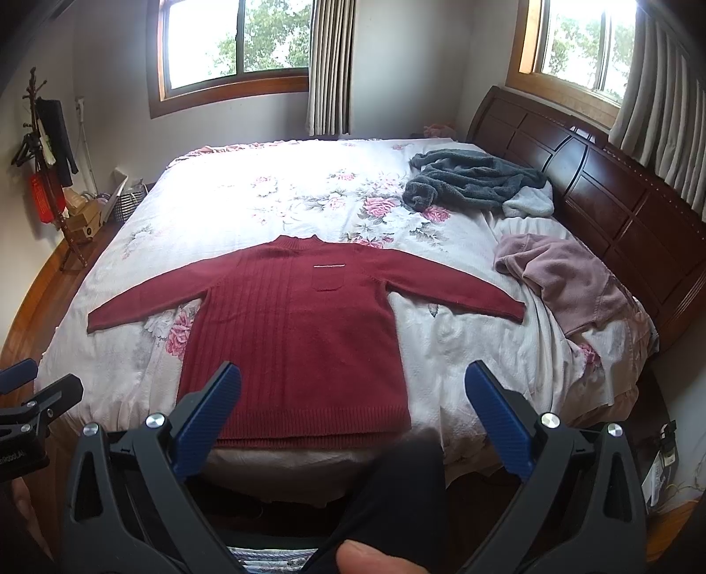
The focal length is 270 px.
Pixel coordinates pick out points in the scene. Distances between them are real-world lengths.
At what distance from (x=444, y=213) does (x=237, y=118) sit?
1727mm

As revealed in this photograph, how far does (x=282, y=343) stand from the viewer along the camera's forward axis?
20.44 inches

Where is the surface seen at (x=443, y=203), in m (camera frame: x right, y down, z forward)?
(0.355, -0.338, 0.958)

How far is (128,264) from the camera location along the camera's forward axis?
0.68 meters

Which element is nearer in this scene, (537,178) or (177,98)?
(537,178)

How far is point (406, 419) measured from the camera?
43.0 centimetres

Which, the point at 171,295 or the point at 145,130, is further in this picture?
the point at 145,130

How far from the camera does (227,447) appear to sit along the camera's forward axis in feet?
1.31

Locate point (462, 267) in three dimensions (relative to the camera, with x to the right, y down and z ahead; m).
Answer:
(0.310, -0.069, 0.712)

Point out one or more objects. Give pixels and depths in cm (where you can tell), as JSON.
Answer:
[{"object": "dark red knitted sweater", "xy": [300, 336], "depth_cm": 53.4}, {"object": "dark wooden headboard", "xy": [618, 194]}, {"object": "grey fleece garment", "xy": [477, 181], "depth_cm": 94.6}, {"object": "pink garment", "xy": [569, 278], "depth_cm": 57.5}]

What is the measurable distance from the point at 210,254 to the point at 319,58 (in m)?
1.54

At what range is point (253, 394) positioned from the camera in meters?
0.44

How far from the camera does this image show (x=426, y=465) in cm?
39.1

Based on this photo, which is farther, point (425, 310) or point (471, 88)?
point (471, 88)

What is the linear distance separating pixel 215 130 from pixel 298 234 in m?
1.63

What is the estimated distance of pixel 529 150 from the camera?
1047 mm

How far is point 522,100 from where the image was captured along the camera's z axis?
1034 mm

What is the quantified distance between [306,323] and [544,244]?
713mm
